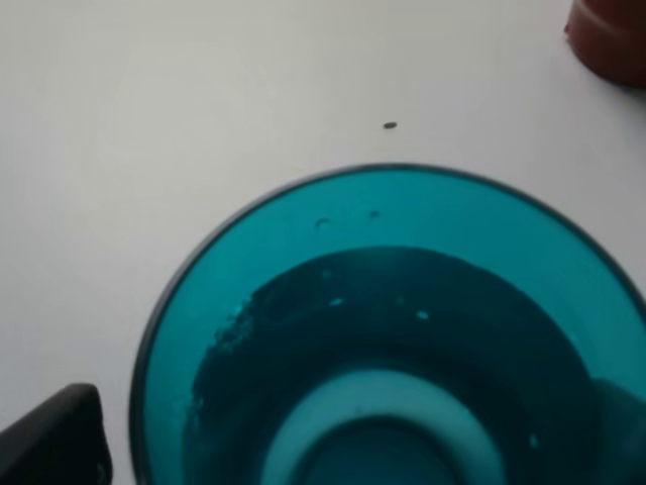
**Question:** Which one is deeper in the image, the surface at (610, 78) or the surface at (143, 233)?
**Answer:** surface at (610, 78)

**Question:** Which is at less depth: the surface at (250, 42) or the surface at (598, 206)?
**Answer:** surface at (598, 206)

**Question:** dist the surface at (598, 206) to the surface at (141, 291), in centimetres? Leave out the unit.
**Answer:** 16.3

